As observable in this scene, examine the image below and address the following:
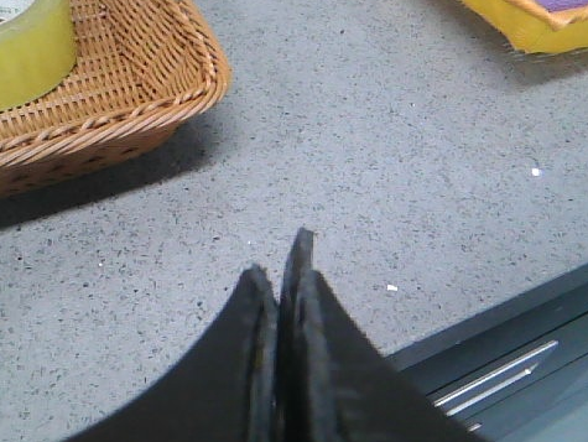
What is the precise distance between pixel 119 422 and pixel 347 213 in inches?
11.90

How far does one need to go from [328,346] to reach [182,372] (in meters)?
0.02

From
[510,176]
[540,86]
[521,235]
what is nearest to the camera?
[521,235]

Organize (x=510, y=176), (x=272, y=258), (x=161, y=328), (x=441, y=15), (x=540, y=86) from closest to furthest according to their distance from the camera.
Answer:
(x=161, y=328) → (x=272, y=258) → (x=510, y=176) → (x=540, y=86) → (x=441, y=15)

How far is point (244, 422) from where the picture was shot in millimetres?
65

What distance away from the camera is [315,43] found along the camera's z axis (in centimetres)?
45.4

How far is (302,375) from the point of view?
82 millimetres

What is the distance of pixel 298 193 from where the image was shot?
1.204 feet

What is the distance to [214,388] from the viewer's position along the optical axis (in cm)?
7.2

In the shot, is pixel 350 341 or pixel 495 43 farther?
pixel 495 43

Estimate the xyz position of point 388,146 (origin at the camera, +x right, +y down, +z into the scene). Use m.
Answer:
(0.062, -0.049, 0.396)

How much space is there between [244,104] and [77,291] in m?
0.17

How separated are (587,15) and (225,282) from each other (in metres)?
0.28

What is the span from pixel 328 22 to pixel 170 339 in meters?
0.28

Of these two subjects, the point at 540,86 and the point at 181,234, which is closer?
the point at 181,234

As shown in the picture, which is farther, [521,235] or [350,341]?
[521,235]

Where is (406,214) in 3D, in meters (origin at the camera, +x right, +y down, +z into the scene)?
(0.067, -0.004, 0.364)

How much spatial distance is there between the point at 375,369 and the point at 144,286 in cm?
26.0

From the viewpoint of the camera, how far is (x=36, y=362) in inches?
11.56

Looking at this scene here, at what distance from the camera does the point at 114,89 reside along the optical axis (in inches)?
15.33

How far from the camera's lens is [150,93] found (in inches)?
15.22

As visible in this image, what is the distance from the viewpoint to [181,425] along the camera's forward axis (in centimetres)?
6.4

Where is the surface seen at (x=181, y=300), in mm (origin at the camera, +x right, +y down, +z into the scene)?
(-59, 41, 319)
